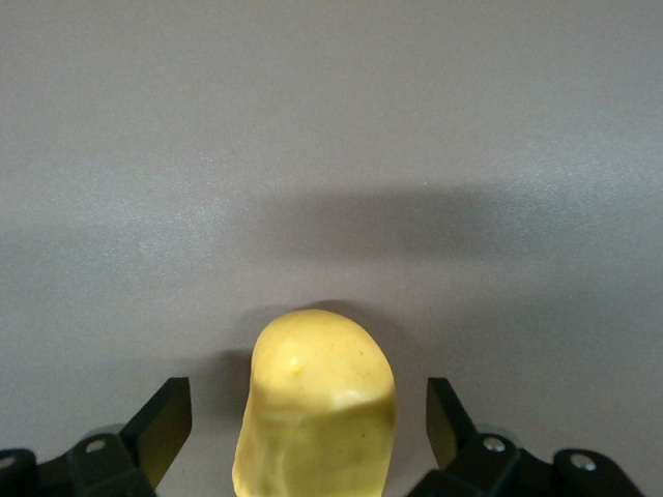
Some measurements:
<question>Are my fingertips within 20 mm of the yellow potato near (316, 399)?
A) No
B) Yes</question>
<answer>A)</answer>
